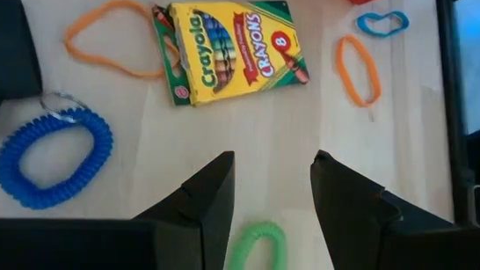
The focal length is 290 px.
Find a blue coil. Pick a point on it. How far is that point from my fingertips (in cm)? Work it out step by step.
Where the fingertips would meet: pixel (270, 164), depth ≈ 11.0 cm
Blue coil: pixel (37, 199), depth ≈ 14.2 cm
Ahead = object depth - fingertip depth = 14.2 - 11.0 = 3.2 cm
Right of the fingertips ≈ -11.4 cm
Down from the fingertips ≈ 2.3 cm
Distance = sqrt(ahead^2 + right^2 + down^2) = sqrt(3.2^2 + (-11.4)^2 + 2.3^2) = 12.1 cm
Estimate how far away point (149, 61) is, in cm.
18.2
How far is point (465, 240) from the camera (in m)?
0.040
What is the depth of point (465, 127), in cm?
32.5
